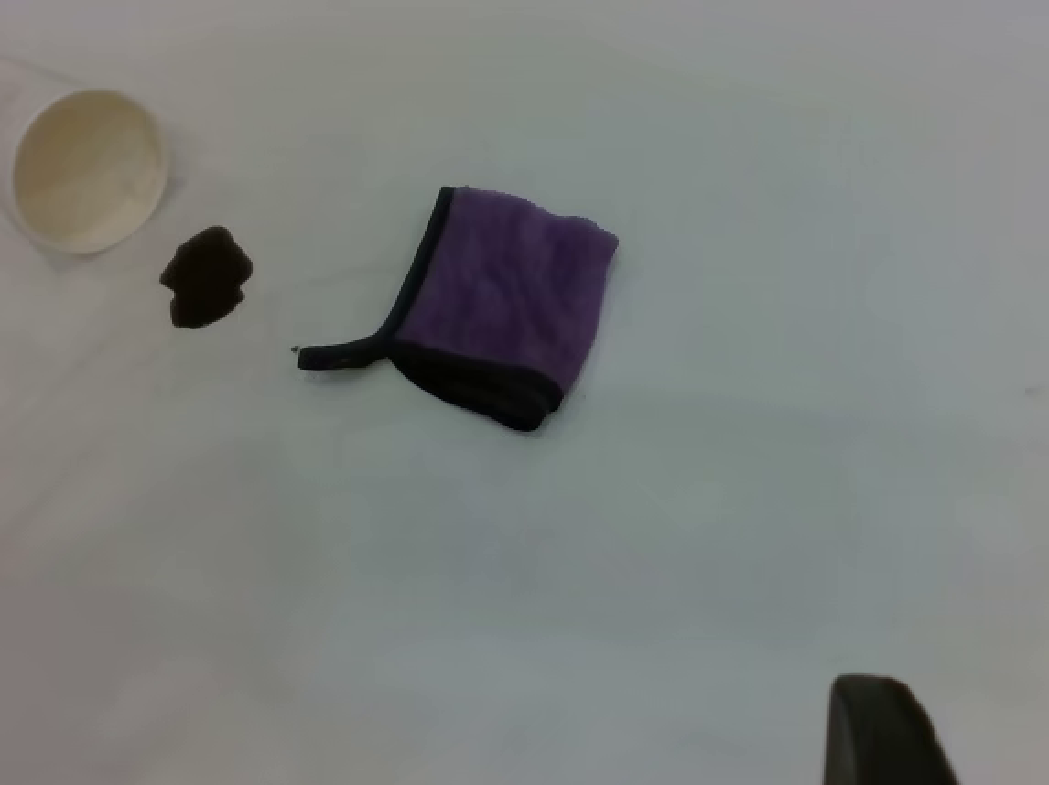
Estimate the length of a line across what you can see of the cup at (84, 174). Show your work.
Actual size ≈ 8.9 cm
Edges: (84, 88), (84, 253)
Size in the image = 253 − 88 = 165 px
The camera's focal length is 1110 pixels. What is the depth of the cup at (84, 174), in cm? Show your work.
Distance = focal length × actual size / size in the image = 1110 × 8.9 / 165 = 59.9 cm
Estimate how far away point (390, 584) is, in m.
0.522
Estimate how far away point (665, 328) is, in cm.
59.3
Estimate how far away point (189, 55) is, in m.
0.697
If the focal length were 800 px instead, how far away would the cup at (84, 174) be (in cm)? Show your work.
Distance = focal length × actual size / size in the image = 800 × 8.9 / 165 = 43.2 cm
